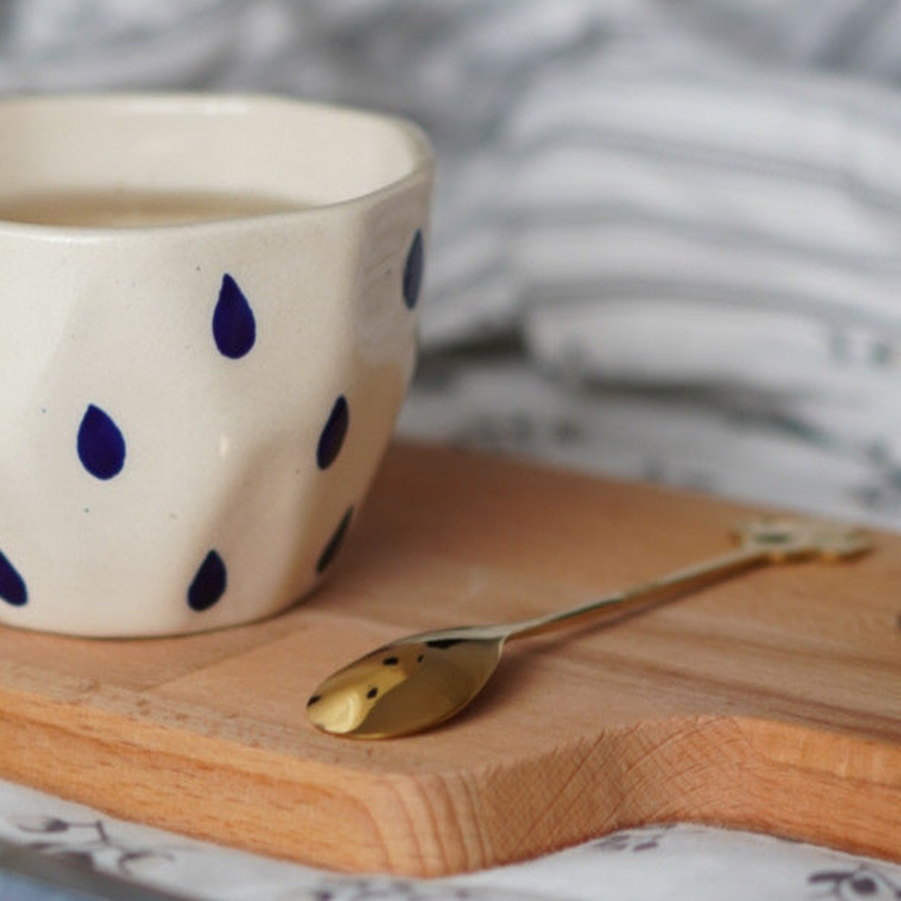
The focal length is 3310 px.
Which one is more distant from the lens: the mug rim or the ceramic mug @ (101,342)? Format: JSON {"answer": "mug rim"}
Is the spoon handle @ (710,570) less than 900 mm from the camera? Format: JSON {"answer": true}
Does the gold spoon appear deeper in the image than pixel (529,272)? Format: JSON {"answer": false}
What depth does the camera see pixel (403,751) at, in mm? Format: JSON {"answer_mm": 469}
